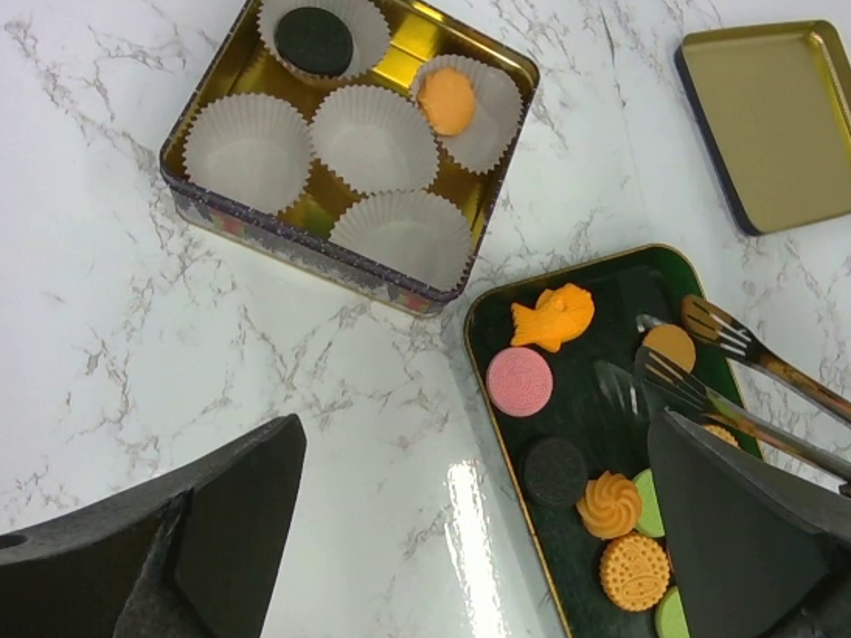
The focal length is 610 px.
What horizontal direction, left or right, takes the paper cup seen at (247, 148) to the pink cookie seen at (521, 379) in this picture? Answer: Right.
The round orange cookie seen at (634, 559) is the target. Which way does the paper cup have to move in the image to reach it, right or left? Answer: Right.
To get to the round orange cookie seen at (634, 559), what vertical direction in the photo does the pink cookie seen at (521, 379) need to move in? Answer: Down.
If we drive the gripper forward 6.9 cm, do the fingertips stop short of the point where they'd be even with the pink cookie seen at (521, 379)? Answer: Yes.
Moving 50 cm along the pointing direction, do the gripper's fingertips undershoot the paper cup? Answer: No.
